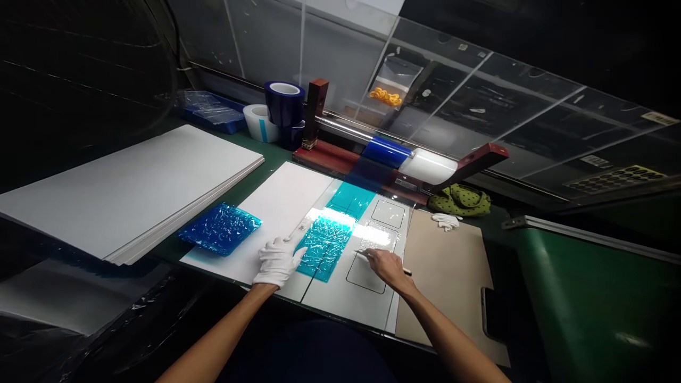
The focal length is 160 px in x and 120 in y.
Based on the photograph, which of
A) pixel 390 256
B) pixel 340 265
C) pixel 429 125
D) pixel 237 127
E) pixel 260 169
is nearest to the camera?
pixel 390 256

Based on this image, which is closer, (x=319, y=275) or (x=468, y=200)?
(x=319, y=275)

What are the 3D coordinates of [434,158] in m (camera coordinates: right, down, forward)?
(0.299, -0.132, 0.506)

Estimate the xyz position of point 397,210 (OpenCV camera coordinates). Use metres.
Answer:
(0.228, 0.095, 0.632)

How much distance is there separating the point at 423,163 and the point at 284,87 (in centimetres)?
52.5

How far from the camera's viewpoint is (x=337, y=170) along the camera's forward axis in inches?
24.37

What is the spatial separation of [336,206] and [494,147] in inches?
19.34

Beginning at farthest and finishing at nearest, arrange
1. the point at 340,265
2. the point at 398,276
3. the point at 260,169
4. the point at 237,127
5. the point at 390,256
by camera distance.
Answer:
the point at 237,127
the point at 260,169
the point at 340,265
the point at 390,256
the point at 398,276

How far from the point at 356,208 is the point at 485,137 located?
0.509m

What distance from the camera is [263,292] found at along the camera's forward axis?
1.028 ft

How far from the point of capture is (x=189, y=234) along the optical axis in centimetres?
39.2

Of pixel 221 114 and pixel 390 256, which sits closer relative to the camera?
pixel 390 256

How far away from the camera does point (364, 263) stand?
0.486 metres

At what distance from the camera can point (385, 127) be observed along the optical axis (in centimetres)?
60.5

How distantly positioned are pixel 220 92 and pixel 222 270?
90.1cm

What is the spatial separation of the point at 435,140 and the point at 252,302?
30.01 inches

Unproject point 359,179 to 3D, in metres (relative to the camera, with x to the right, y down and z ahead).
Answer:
(0.077, -0.054, 0.588)

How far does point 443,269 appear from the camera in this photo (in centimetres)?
54.8

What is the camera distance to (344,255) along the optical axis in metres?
0.482

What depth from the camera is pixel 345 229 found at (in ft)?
1.745

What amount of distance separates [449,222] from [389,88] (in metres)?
0.640

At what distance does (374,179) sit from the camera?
58.4 centimetres

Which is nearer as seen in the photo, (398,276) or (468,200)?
(398,276)
